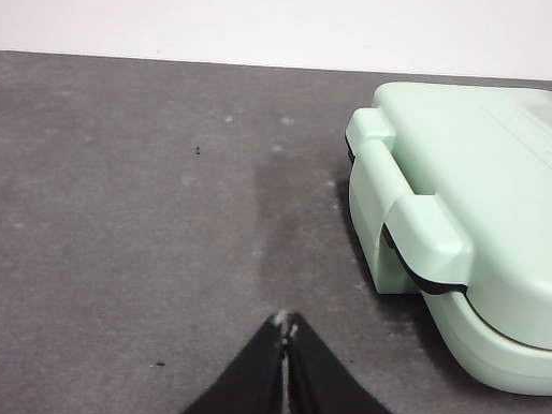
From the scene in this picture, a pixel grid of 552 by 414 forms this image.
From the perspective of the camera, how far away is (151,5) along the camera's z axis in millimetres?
630

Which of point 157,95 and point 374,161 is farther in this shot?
point 157,95

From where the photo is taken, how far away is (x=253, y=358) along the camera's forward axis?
0.095m

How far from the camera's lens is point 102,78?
0.586 m

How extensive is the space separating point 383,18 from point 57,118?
43.5cm

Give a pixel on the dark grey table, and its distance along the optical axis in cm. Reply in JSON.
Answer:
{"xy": [95, 234], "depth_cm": 33.2}

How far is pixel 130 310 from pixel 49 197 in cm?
13.9

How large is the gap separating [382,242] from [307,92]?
1.195 feet

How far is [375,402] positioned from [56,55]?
68.6 centimetres

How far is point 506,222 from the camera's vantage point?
221 millimetres

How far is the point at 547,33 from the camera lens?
2.264 ft

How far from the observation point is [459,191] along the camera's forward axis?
245mm

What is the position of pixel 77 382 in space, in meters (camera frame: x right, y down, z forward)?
(-0.094, 0.084, 0.234)

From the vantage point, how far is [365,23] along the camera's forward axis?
66.3 cm

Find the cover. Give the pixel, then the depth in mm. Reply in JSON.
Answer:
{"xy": [502, 213], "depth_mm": 226}

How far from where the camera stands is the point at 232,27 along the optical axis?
0.651m

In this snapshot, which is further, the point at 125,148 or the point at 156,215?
the point at 125,148

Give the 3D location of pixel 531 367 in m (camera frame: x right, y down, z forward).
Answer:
(0.107, 0.068, 0.204)

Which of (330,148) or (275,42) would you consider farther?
(275,42)
